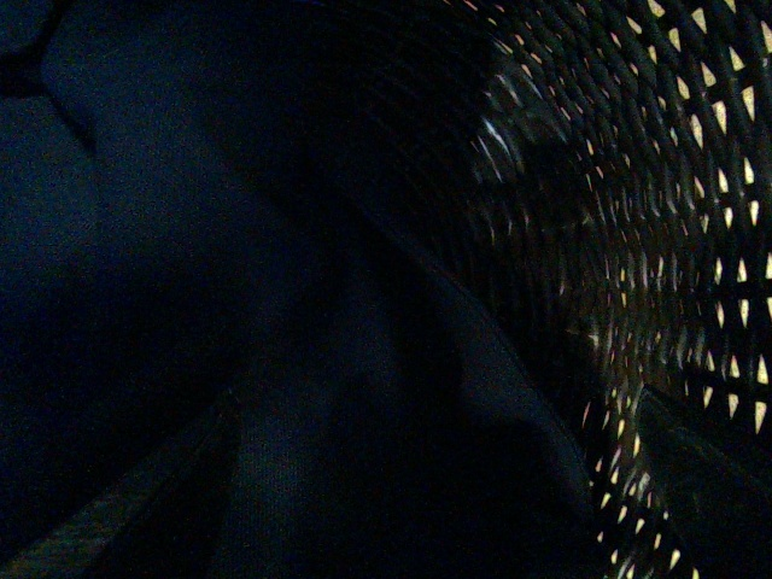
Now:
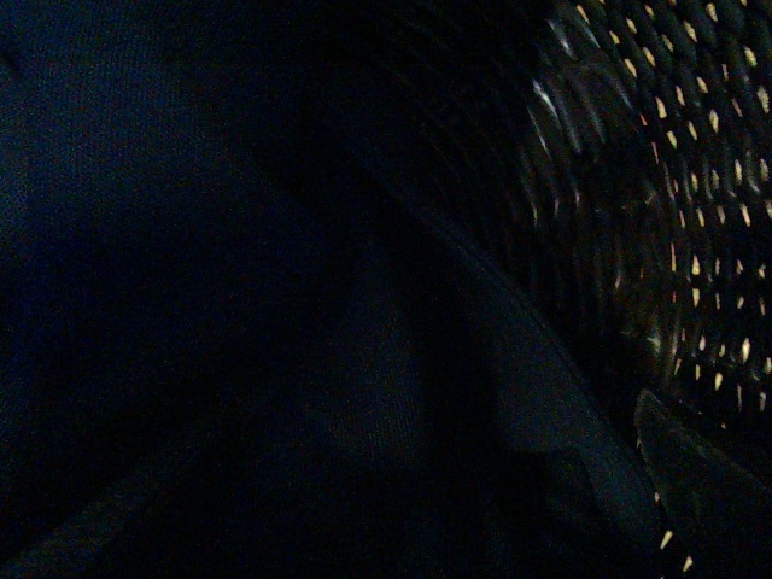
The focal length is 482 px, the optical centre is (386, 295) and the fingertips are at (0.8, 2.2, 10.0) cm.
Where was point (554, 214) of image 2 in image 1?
[508, 234]
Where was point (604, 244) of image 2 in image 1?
[550, 258]
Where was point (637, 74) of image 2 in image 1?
[571, 120]
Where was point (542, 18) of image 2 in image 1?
[493, 75]
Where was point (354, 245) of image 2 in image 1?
[342, 254]
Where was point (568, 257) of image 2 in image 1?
[521, 269]
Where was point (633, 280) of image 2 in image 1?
[575, 287]
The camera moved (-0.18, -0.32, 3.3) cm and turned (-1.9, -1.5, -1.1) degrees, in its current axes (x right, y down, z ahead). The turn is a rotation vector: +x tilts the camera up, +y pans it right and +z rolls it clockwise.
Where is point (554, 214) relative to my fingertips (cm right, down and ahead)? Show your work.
In image 1: (508, 234)
Lens distortion: small
With the camera's turn undone = (508, 234) rotated by (1.9, 1.5, 1.1) degrees = (523, 220)
Disparity in x = 523 - 554 = -31 px
Pixels from centre = 523 - 386 = 137 px
Depth = (focal length * move right - pixels from centre * move ahead) / disparity = (482 * (-0.18) - 137 * 3.3) / (-31) = (-86.76 - 452.1) / (-31) = -538.86 / (-31) = 17.4 cm
Right of the camera = (x - centre x) * depth / focal length = (554 - 386) * 17.4 / 482 = 6.1 cm
Down from the camera = (y - centre y) * depth / focal length = (214 - 295) * 17.4 / 482 = -2.9 cm
From the fingertips = (right, down, depth) - fingertips = (6.1, -2.9, 17.4) - (0.8, 2.2, 10.0) = (5.3, -5.1, 7.4) cm
Between the fingers? no
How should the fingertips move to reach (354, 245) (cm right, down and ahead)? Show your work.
In image 1: (342, 254)
Lens distortion: small
With the camera's turn undone = (342, 254) rotated by (1.9, 1.5, 1.1) degrees = (356, 237)
Disparity in y = 237 - 245 = -8 px, too small to triangulate
Depth by eye: about 10.9 cm
Right of the camera = (x - centre x) * depth / focal length = (354 - 386) * 10.9 / 482 = -0.7 cm
Down from the camera = (y - centre y) * depth / focal length = (245 - 295) * 10.9 / 482 = -1.1 cm
From the fingertips = (right, down, depth) - fingertips = (-0.7, -1.1, 10.9) - (0.8, 2.2, 10.0) = (-1.5, -3.3, 0.9) cm
Between the fingers? no
